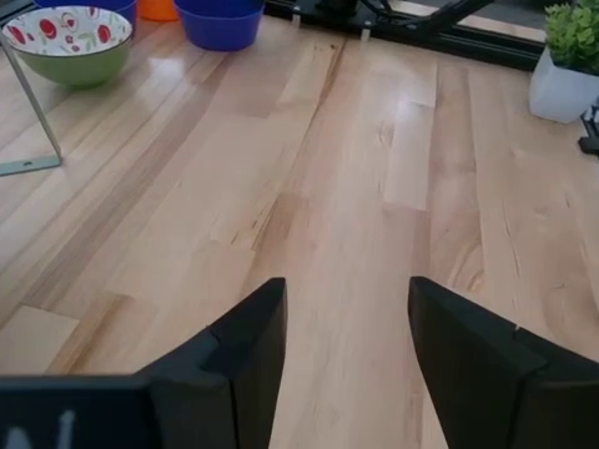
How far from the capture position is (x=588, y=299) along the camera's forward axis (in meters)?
0.327

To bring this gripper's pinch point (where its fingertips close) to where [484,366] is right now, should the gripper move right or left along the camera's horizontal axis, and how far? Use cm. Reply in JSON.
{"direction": "right", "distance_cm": 1.7}

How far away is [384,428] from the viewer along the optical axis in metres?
0.247

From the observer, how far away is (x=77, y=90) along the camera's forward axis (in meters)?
0.457

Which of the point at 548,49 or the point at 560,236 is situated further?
the point at 548,49

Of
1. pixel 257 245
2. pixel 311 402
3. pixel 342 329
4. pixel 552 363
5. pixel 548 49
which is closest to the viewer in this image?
pixel 552 363

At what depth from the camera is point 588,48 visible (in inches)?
17.16

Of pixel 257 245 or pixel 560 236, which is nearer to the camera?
pixel 257 245

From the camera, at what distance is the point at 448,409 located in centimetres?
8.1

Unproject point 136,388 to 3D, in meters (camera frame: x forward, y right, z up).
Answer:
(0.035, -0.014, -0.014)

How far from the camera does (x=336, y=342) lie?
0.928 feet

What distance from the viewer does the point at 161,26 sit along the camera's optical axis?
0.583m

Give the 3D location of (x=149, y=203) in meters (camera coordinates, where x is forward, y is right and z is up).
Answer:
(0.354, -0.130, 0.018)

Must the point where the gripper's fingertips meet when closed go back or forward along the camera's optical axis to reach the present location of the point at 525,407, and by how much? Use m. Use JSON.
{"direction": "back", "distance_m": 0.053}

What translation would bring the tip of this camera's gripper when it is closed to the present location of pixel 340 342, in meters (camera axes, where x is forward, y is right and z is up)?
(0.174, 0.015, -0.063)

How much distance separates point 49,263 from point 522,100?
1.927 feet

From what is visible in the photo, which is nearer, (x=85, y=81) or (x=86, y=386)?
(x=86, y=386)

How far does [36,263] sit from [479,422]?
32.6cm

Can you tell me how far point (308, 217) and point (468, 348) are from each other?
0.291 metres

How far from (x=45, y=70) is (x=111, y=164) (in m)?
0.140

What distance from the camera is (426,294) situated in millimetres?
90

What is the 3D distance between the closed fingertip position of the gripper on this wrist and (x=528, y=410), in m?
0.057

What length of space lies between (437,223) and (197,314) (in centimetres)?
22.6

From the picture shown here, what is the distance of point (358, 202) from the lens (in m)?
0.380

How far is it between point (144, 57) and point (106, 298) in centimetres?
35.5

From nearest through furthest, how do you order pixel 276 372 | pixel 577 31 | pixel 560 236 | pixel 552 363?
pixel 552 363 < pixel 276 372 < pixel 560 236 < pixel 577 31

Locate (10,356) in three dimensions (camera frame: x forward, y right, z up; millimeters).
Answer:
(257, -181, -83)
